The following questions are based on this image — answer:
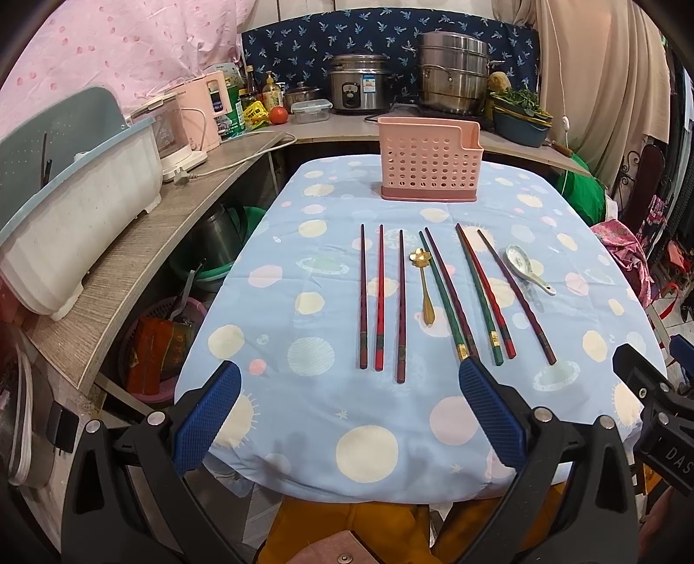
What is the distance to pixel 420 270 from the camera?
0.337 meters

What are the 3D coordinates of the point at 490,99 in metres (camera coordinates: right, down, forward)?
(0.543, -0.692, 0.731)

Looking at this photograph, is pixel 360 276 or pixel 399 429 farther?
pixel 360 276

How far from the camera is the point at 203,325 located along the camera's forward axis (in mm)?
301

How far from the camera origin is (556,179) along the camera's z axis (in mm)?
772

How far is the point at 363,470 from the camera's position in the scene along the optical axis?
181 millimetres

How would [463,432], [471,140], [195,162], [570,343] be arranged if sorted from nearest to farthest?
[463,432] < [570,343] < [471,140] < [195,162]

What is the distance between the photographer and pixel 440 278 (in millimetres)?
320

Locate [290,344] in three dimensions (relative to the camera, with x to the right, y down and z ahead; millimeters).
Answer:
(-61, 67, 274)

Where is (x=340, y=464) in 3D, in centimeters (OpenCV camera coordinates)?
(-0.6, 15.4, 18.6)

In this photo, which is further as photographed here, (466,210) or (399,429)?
(466,210)

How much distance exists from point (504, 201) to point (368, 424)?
0.477m

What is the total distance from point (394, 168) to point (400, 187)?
39 mm

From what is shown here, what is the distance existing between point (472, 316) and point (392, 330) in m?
0.095

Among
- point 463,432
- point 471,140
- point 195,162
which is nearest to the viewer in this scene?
point 463,432

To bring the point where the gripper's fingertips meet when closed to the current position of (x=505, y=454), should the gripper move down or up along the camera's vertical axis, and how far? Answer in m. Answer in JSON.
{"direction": "down", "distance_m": 0.021}

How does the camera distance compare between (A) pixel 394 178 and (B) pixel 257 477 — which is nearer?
(B) pixel 257 477

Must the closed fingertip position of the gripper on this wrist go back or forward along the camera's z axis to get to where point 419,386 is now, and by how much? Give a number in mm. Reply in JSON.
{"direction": "forward", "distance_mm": 100}

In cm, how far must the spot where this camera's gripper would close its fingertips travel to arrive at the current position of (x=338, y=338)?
14.8

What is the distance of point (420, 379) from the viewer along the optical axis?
236 mm

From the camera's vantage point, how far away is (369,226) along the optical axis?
1.360ft

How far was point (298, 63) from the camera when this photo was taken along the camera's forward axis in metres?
0.967

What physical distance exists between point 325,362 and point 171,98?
70.1 centimetres

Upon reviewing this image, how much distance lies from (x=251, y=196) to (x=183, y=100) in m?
0.412

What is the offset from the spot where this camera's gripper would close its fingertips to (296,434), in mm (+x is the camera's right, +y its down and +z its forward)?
(-45, 101, 75)

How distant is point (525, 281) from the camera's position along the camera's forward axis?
30.6 cm

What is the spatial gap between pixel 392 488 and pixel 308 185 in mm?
548
